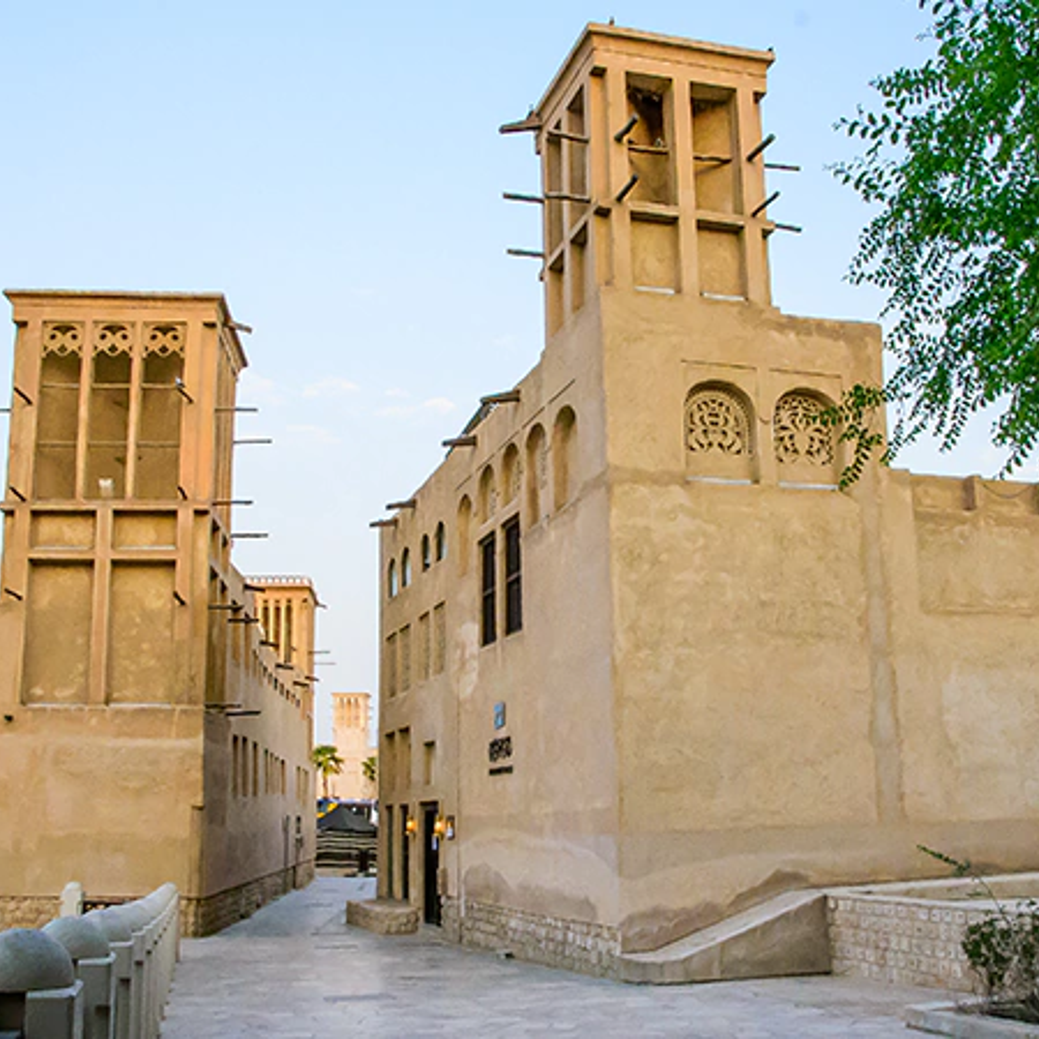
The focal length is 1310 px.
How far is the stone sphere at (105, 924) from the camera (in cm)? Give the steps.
Endpoints: (82, 915), (131, 940)
Actual span: about 38.4 cm
Span in pixels = sqrt((131 - 82)^2 + (940 - 915)^2) = 55 px
Distance = focal length * actual span / span in pixels = 1310 * 38.4 / 55 = 914.6 cm
